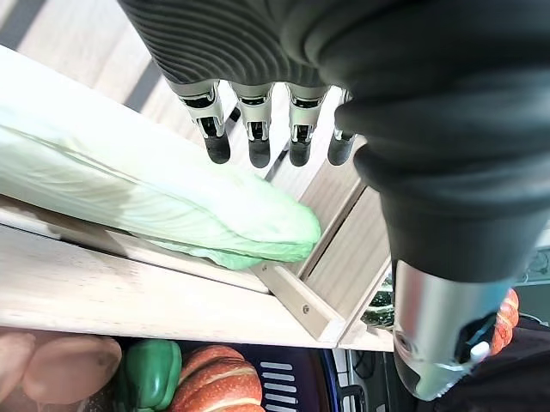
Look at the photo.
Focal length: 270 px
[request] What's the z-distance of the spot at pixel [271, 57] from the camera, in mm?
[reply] 74 mm.
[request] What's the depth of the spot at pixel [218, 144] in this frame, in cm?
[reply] 15.3 cm.
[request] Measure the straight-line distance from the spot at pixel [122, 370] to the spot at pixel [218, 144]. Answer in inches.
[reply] 11.1 in.
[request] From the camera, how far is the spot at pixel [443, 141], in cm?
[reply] 4.2 cm.
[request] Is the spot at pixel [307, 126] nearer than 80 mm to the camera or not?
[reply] No.
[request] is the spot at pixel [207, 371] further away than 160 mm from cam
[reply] Yes.
